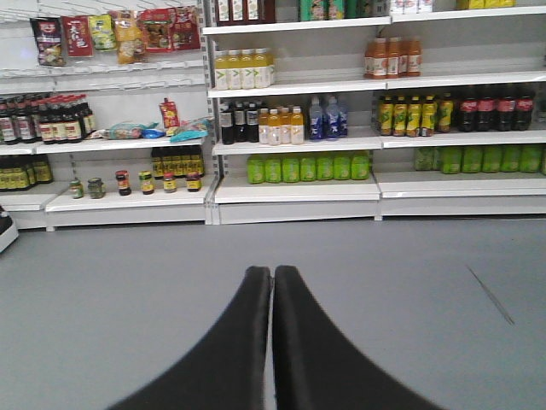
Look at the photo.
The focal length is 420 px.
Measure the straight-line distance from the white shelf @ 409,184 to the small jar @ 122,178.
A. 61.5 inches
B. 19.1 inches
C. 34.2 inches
A. 61.5 inches
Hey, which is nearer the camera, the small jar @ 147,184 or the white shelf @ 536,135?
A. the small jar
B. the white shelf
B. the white shelf
